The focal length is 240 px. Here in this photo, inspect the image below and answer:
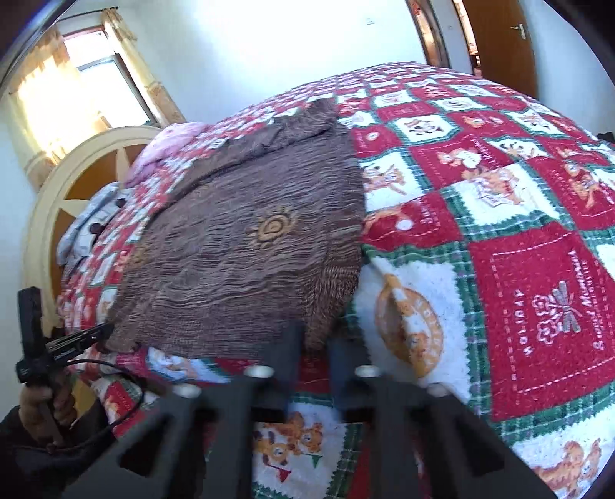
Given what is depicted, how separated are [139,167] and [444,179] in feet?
5.270

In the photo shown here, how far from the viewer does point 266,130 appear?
40.5 centimetres

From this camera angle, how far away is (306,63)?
1.656 m

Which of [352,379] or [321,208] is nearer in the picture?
[352,379]

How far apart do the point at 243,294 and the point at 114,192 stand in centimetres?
126.5

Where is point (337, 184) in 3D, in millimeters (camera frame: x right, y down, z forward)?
(26, -74, 211)

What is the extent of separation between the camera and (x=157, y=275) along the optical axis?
261 millimetres

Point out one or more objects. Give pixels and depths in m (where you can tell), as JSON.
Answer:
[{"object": "sweater", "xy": [246, 249], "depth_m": 0.204}, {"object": "cream headboard", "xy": [77, 184]}]

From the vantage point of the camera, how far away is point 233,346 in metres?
0.131

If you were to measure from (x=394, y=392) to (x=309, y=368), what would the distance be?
60 mm

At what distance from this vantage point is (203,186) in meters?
0.366

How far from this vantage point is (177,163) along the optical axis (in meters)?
0.792

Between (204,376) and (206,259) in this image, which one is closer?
(204,376)

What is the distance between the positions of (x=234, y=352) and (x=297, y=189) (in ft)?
0.565

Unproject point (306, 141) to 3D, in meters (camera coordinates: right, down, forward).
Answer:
(-0.004, -0.181, 0.315)

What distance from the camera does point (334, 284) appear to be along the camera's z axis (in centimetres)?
12.2

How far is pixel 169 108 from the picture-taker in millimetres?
1488

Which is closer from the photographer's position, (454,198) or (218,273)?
(454,198)
